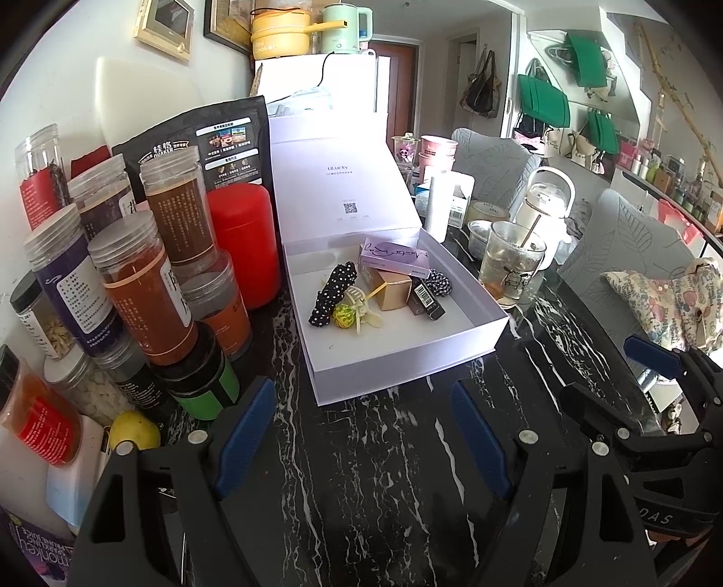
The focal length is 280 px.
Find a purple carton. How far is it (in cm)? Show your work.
Location: (382, 255)
Opposite edges: (361, 251), (429, 265)
Size in pixels = √((429 − 361)² + (265 − 251)²) = 69 px
True size ≈ 8.9 cm
Depth = focal length × true size ÷ size in pixels = 280 × 8.9 ÷ 69 = 36.1 cm
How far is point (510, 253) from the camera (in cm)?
31.0
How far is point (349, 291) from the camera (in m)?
0.360
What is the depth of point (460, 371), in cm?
29.6
